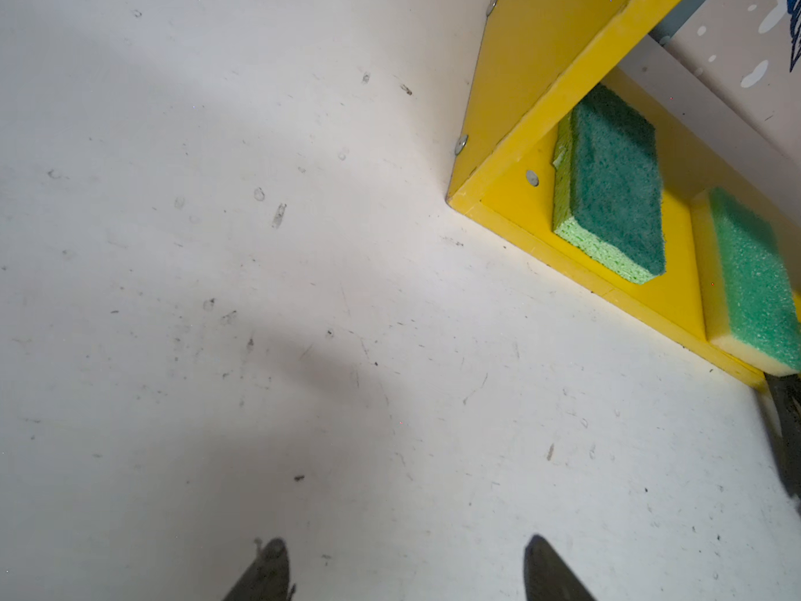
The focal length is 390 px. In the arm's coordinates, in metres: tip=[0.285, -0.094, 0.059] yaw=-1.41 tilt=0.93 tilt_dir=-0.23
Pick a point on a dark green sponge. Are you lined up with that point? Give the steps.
Dark green sponge: pixel (613, 182)
Where the gripper would land, going straight down: (340, 534)
Gap right in the picture ≈ 0.137 m
Gap up in the picture ≈ 0.166 m
Picture right, in the arm's axes = (cos(yaw), sin(yaw)) = (cos(-1.41), sin(-1.41)) = (0.160, -0.987)
Picture up, in the arm's axes = (-sin(yaw), cos(yaw)) = (0.987, 0.160)
Move = gap right * picture right + gap up * picture up = 0.137 * (0.160, -0.987) + 0.166 * (0.987, 0.160) = (0.186, -0.109) m
New position = tip + move = (0.285, -0.094) + (0.186, -0.109) = (0.471, -0.203) m
Distance to move = sqrt(0.186^2 + (-0.109)^2) = 0.216 m
Lined up (within 0.02 m)? 0.216 >= 0.02, so no
